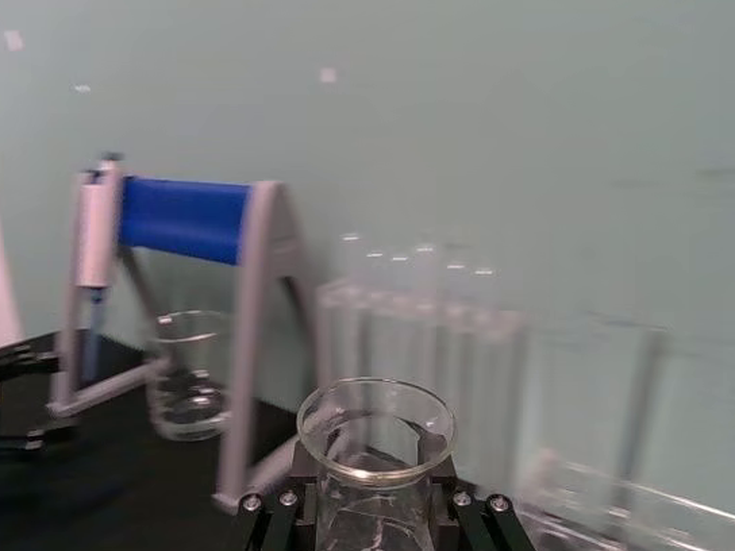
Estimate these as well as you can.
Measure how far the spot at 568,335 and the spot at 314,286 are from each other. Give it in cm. About 21.9 centimeters
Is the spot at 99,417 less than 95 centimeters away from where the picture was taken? Yes
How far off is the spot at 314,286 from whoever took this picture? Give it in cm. About 48.6 centimeters
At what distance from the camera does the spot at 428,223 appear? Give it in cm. About 45.2 centimeters
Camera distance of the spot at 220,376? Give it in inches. About 21.7 inches
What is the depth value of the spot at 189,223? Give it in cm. About 48.1 centimeters
